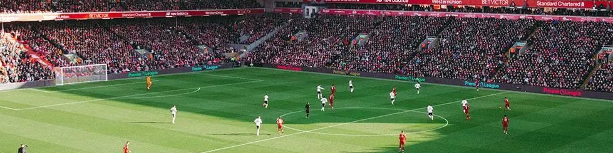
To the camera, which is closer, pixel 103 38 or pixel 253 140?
pixel 253 140

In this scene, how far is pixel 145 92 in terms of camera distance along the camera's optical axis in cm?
5902

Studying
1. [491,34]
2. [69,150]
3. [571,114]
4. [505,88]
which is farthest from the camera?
[491,34]

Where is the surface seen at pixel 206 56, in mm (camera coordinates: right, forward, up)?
(-9351, 78088, 1866)

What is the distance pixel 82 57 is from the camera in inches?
2782

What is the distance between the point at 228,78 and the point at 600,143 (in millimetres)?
37503

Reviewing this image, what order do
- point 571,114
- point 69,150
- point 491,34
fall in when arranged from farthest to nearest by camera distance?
1. point 491,34
2. point 571,114
3. point 69,150

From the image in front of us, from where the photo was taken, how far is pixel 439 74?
6526 cm

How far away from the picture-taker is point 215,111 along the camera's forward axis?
162ft

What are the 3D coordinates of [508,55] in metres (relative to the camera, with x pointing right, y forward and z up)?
(16.73, 66.34, 1.78)

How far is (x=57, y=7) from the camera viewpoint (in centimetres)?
7427

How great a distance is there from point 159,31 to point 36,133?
133 ft

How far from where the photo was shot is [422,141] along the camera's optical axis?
38.1m

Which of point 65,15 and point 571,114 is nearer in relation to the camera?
point 571,114

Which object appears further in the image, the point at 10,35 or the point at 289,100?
the point at 10,35

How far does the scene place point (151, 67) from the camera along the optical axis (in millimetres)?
72517

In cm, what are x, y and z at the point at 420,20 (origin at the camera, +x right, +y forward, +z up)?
(1100, 7809, 544)

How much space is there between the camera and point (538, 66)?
2419 inches

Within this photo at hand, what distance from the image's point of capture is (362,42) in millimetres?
77408

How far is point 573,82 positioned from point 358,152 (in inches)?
1079

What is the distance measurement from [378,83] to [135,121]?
979 inches

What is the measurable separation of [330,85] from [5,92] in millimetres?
23114

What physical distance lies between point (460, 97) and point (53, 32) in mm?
37798
